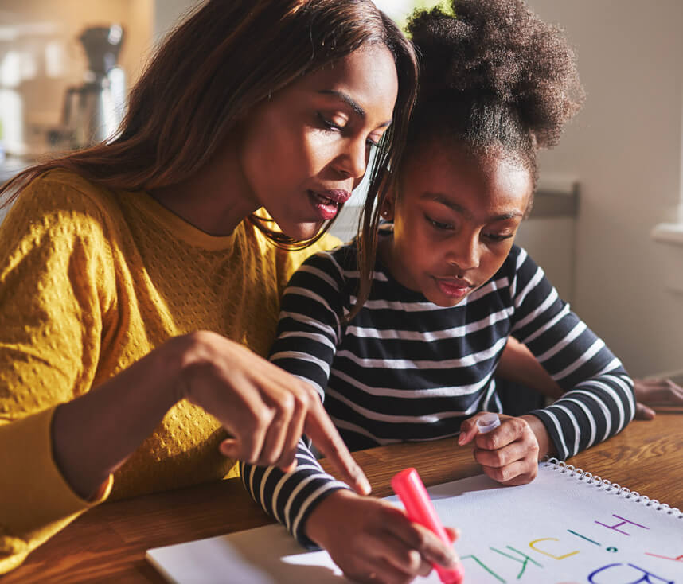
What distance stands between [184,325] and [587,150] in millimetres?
1241

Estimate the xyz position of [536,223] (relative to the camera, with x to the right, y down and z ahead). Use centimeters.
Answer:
(44, -15, 176)

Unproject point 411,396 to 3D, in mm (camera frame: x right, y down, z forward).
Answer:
(90, 133, 999)

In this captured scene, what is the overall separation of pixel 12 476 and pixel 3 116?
3644 millimetres

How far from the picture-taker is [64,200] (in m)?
0.76

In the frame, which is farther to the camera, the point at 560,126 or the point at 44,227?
the point at 560,126

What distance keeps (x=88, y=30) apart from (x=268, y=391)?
3262mm

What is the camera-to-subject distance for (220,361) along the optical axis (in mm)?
553

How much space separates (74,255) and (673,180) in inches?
50.9

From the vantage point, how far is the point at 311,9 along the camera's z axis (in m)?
0.78

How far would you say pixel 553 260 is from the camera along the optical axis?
182 cm

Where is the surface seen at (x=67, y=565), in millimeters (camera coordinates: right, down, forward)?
(-224, 223, 641)

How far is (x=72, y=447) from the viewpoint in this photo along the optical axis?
578 mm

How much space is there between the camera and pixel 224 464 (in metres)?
0.88

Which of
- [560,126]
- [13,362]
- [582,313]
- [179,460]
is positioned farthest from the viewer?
[582,313]

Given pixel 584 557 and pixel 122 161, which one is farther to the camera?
pixel 122 161

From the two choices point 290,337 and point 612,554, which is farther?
point 290,337

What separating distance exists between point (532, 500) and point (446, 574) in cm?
21

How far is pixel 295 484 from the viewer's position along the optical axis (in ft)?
2.33

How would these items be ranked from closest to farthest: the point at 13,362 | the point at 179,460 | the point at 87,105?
the point at 13,362 → the point at 179,460 → the point at 87,105

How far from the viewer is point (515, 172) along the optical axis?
36.5 inches

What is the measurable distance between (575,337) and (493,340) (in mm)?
113

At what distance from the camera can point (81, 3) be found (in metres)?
3.85
